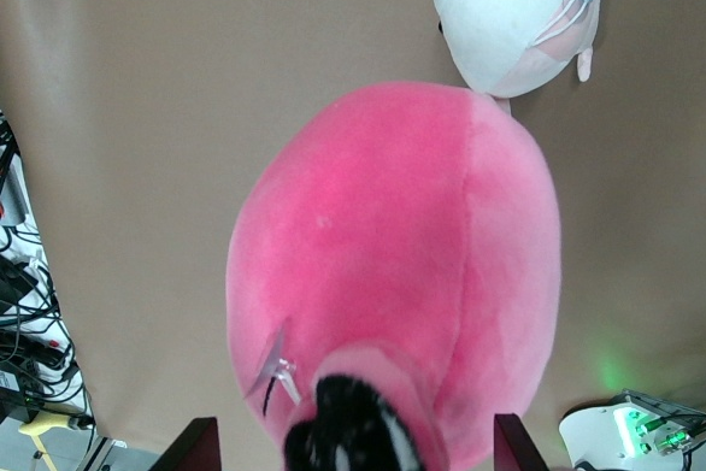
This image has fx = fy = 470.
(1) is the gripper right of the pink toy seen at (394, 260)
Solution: no
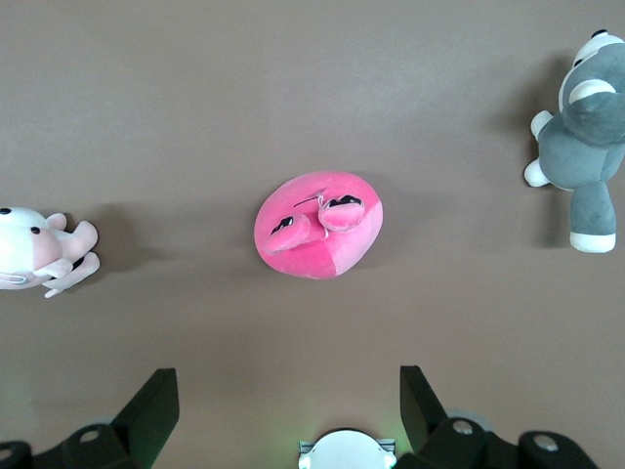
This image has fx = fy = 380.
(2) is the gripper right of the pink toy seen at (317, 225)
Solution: no
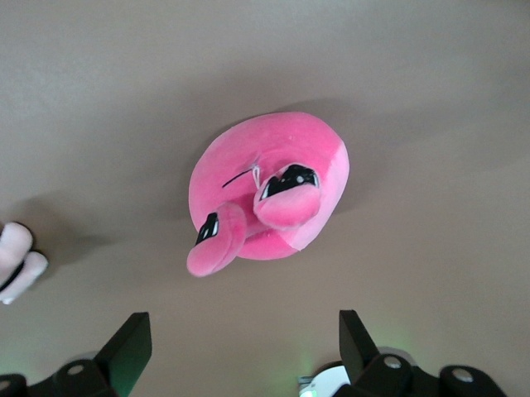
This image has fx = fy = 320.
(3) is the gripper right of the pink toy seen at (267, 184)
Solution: no
